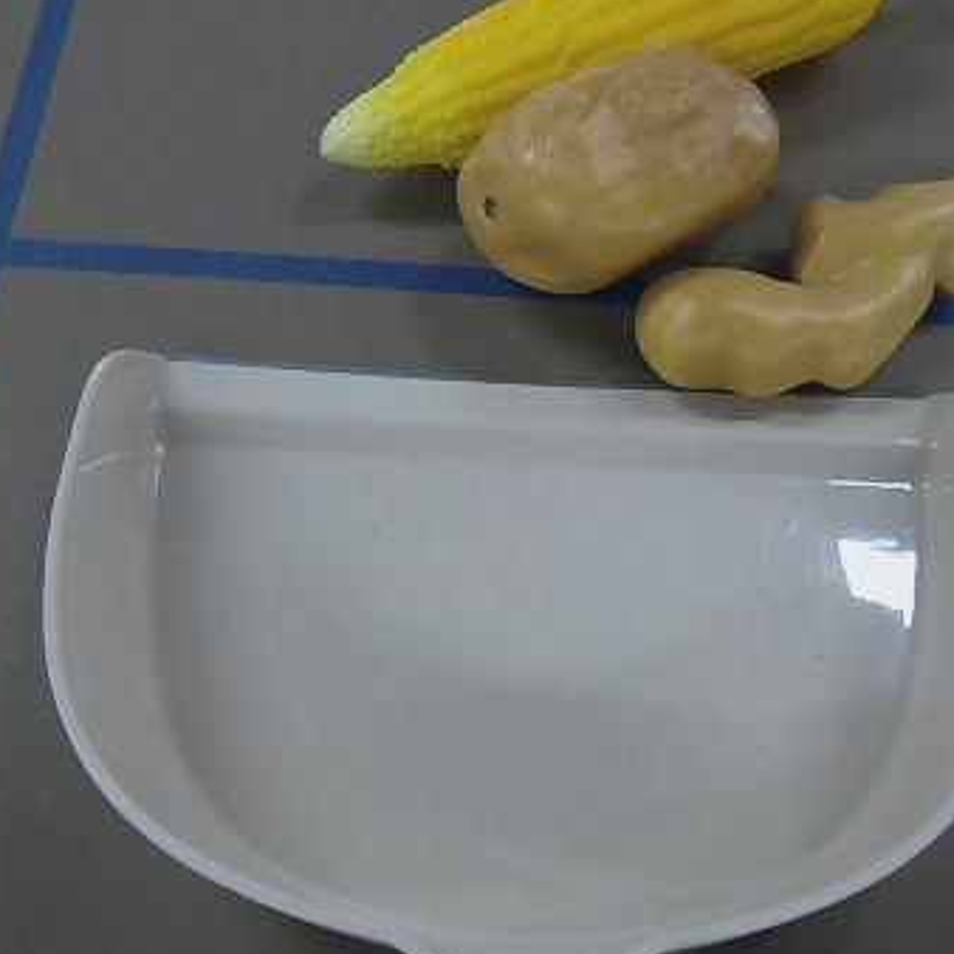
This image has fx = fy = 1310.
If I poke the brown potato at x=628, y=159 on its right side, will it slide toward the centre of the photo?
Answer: Yes
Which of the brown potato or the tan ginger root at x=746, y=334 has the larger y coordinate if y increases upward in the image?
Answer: The brown potato
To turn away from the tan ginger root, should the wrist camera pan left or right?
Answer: Left
